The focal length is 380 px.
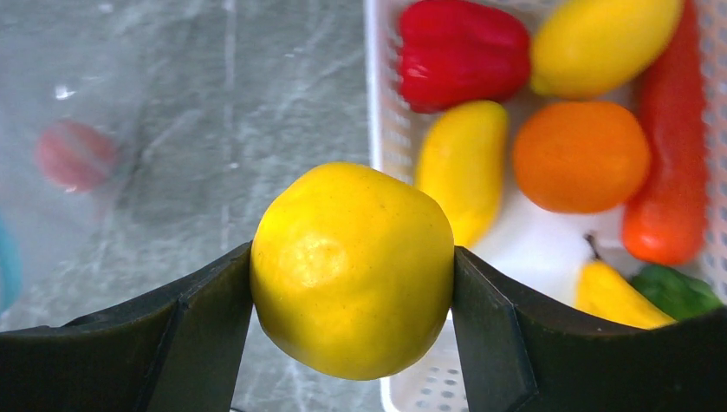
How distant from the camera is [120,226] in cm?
44.3

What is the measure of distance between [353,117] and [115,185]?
1.012ft

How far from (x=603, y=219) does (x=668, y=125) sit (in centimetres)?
7.4

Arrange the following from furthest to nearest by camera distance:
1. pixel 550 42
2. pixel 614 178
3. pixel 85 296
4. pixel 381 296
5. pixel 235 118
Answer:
pixel 85 296 → pixel 235 118 → pixel 550 42 → pixel 614 178 → pixel 381 296

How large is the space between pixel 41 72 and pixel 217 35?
28.1cm

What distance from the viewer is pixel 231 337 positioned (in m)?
0.116

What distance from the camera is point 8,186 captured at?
517 millimetres

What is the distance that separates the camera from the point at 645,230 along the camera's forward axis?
9.00 inches

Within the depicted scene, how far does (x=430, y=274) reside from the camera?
0.395ft

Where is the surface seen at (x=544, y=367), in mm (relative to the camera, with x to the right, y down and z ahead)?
(32, 29, 66)

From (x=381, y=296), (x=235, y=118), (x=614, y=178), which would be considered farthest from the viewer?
(x=235, y=118)

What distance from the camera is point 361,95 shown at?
0.330 m

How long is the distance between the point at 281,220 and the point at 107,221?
17.02 inches

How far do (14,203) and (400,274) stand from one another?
630mm

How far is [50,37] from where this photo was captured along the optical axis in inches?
18.65

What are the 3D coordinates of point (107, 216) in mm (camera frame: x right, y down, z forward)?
(-306, 12, 451)

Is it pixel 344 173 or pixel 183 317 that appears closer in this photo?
pixel 183 317

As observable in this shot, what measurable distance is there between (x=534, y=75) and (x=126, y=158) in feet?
1.422

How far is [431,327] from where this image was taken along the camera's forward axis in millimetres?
123

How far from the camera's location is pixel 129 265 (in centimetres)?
44.1

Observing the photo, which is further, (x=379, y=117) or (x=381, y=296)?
(x=379, y=117)

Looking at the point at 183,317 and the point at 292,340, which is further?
the point at 292,340

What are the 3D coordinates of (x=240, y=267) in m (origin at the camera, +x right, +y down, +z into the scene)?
(-0.040, 0.020, 0.123)
